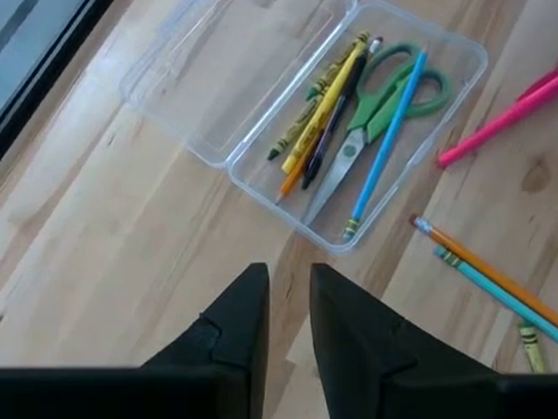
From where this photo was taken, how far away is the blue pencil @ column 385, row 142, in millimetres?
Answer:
375 mm
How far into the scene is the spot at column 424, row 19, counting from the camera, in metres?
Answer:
0.415 m
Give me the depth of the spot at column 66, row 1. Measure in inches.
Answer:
68.5 in
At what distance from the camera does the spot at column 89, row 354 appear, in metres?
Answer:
0.362 m
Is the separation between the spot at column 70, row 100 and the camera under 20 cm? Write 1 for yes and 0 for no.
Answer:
0
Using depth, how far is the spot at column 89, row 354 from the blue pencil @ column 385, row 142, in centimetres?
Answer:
31.5 cm
